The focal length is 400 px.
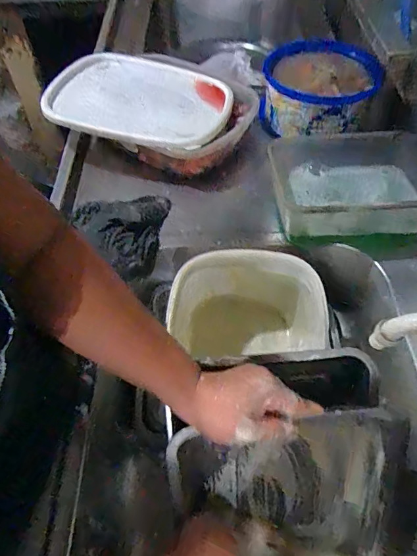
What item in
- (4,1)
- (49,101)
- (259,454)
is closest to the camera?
(259,454)

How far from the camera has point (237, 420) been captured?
1.259 ft

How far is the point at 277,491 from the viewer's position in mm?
514

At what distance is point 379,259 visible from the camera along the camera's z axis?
2.120ft

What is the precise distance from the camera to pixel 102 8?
1.369 meters

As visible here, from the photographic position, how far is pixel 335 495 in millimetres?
512

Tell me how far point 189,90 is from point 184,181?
0.613ft

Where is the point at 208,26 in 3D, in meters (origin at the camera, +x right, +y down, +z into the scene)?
(0.001, -0.770, 1.227)

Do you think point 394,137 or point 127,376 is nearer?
point 127,376

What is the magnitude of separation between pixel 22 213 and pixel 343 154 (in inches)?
23.16

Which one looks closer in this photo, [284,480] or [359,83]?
[284,480]

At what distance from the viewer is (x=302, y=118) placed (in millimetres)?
755

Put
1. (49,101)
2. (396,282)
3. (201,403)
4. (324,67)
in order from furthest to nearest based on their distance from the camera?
(324,67), (49,101), (396,282), (201,403)

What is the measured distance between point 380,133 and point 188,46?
0.853 meters

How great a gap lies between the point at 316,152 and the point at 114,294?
55.1 cm

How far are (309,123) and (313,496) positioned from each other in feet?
2.037

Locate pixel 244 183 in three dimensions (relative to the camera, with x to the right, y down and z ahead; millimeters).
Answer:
(69, -182, 768)

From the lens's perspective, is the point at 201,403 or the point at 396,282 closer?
the point at 201,403

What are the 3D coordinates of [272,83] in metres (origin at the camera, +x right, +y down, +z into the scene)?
(0.122, -0.371, 0.765)

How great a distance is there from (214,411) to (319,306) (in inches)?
12.70

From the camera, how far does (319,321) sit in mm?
669

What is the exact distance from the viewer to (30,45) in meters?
1.443

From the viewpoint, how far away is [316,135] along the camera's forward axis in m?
0.761
